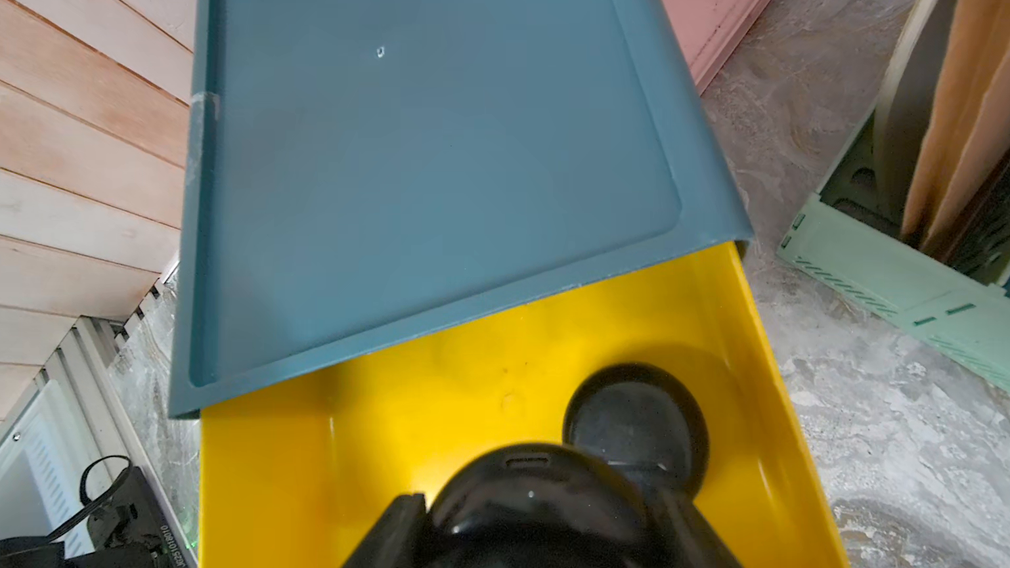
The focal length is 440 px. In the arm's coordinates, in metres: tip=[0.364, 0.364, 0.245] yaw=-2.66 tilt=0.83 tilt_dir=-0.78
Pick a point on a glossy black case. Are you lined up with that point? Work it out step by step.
Glossy black case: pixel (531, 566)
Going straight down, the gripper lands at: (546, 516)
Error right in the picture ≈ 0.004 m
Error up in the picture ≈ -0.003 m
Picture right, in the arm's axes = (cos(yaw), sin(yaw)) = (cos(-2.66), sin(-2.66)) = (-0.886, -0.463)
Picture up, in the arm's axes = (-sin(yaw), cos(yaw)) = (0.463, -0.886)
Move = error right * picture right + error up * picture up = 0.004 * (-0.886, -0.463) + (-0.003) * (0.463, -0.886) = (-0.005, 0.001) m
New position = tip + move = (0.364, 0.364) + (-0.005, 0.001) = (0.359, 0.365) m
Length of the move = sqrt((-0.005)^2 + 0.001^2) = 0.005 m
Lined up (within 0.02 m)? 0.005 < 0.02, so yes
